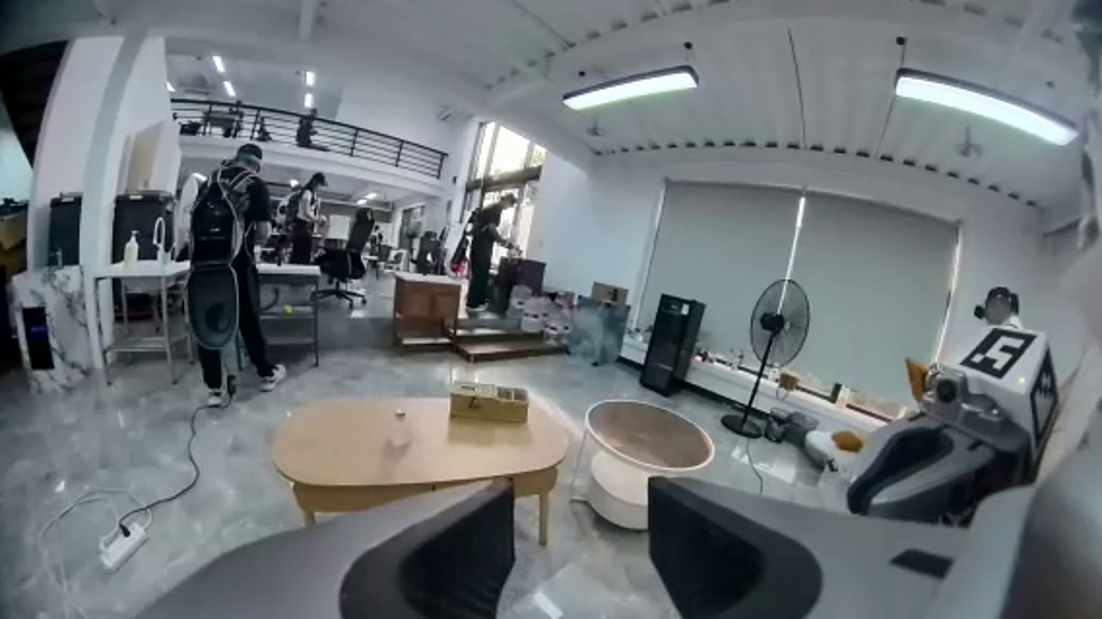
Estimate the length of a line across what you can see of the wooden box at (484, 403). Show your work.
Real size ≈ 32.8 cm
Opposite edges: (450, 401), (529, 406)
Size in pixels = √((529 − 450)² + (406 − 401)²) = 79 px
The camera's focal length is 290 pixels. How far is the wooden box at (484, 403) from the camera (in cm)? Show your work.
Distance from the camera = focal length × real size ÷ size in pixels = 290 × 32.8 ÷ 79 = 120.4 cm
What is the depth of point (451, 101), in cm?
262.1
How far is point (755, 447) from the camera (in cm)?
239.4
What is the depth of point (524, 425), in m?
1.181
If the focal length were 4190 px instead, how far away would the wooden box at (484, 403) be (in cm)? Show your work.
Distance from the camera = focal length × real size ÷ size in pixels = 4190 × 32.8 ÷ 79 = 1739.6 cm
